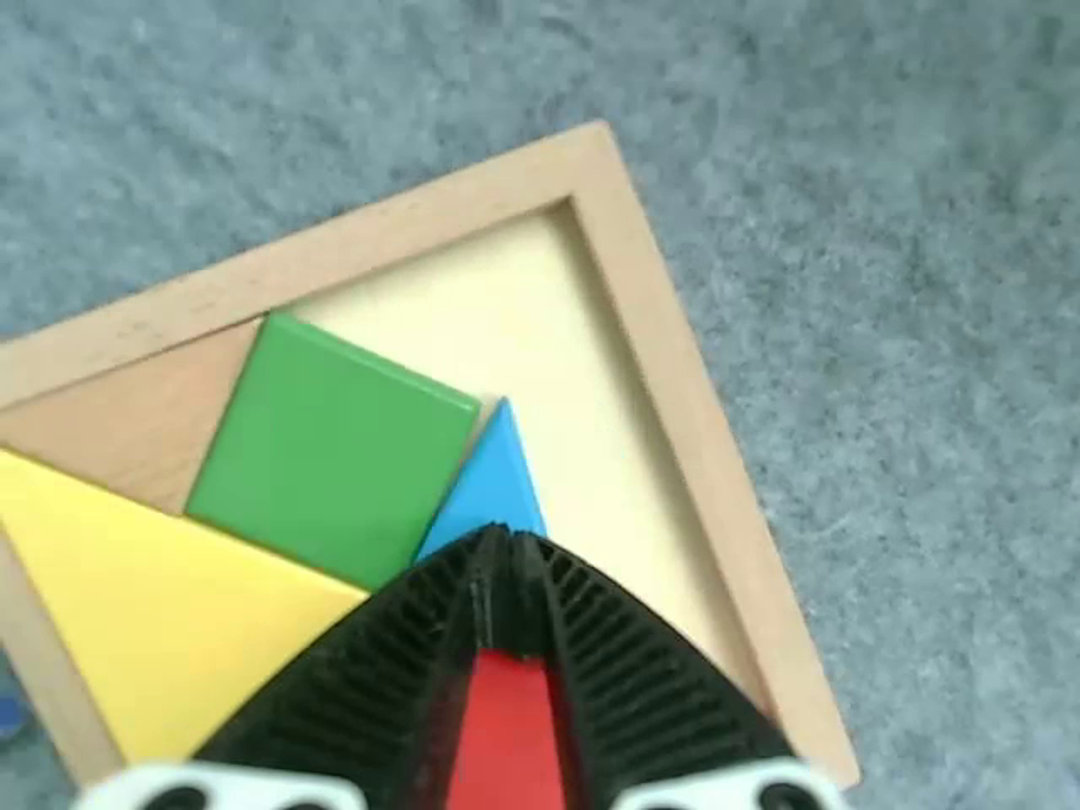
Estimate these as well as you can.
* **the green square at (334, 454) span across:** 0.035 meters.
